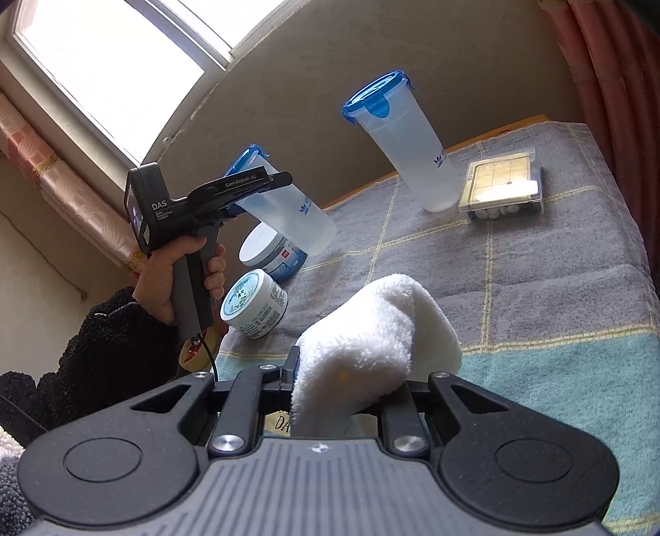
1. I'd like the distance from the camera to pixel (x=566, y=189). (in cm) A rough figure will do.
23
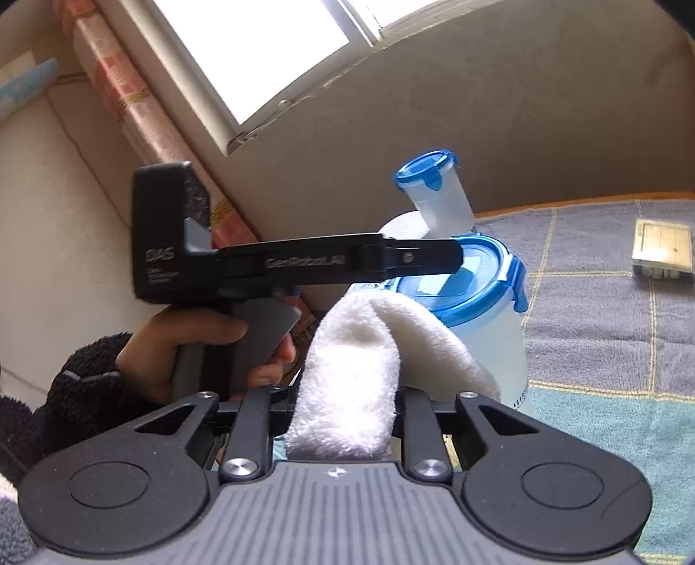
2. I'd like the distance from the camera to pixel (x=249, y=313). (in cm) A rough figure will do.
20
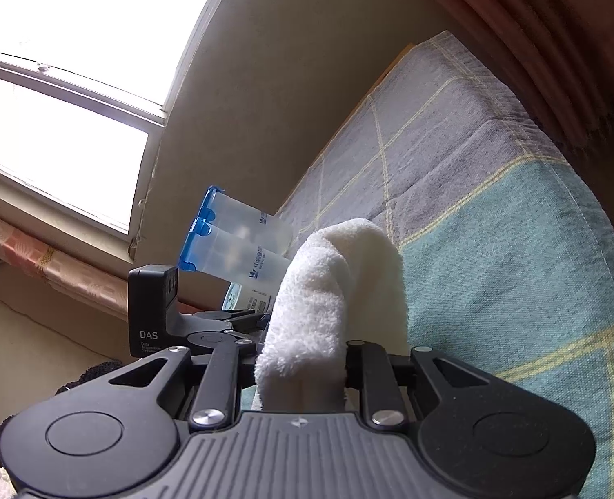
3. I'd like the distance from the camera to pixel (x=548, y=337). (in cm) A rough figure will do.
11
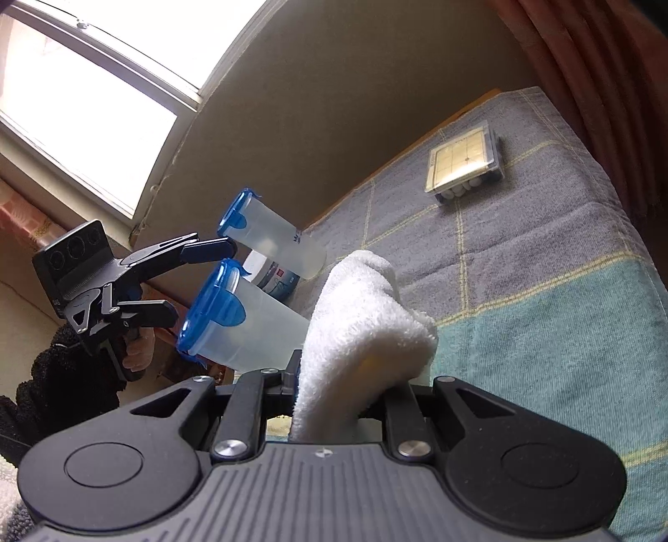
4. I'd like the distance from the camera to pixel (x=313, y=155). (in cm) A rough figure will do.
74
